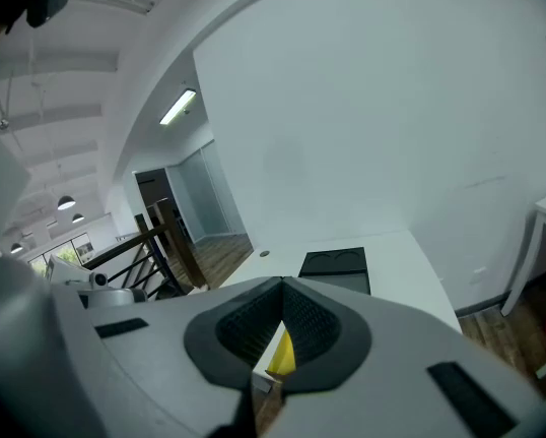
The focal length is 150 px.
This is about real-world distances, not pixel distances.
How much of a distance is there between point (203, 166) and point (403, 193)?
12.164ft

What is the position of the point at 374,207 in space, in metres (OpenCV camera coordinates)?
(0.429, -0.040, 0.567)

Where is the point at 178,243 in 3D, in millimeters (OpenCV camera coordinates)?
(-1101, 298, 1649)

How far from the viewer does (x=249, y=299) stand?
0.08 m

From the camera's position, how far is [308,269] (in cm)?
46.6

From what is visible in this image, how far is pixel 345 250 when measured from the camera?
1.565 feet

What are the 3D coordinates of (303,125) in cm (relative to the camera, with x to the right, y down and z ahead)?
(12.6, -38.7, 55.8)

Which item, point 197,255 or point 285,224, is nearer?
point 285,224

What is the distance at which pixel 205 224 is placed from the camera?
4110 millimetres

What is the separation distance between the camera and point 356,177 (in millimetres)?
554

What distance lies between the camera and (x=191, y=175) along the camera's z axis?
3590mm

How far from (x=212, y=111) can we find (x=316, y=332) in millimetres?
986

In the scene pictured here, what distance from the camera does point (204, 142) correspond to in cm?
299.1

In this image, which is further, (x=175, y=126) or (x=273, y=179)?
(x=175, y=126)

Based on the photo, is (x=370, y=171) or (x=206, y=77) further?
(x=206, y=77)

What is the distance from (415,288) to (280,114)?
792 millimetres

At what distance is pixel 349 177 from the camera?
567 millimetres

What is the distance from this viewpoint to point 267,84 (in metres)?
0.54

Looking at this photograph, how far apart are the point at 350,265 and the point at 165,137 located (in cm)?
439.6

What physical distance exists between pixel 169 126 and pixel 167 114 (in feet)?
2.65

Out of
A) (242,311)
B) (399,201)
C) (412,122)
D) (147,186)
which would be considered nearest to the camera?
(242,311)

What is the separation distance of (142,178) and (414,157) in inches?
179.56

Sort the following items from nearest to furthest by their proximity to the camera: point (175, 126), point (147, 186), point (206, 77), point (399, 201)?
point (399, 201) < point (206, 77) < point (175, 126) < point (147, 186)
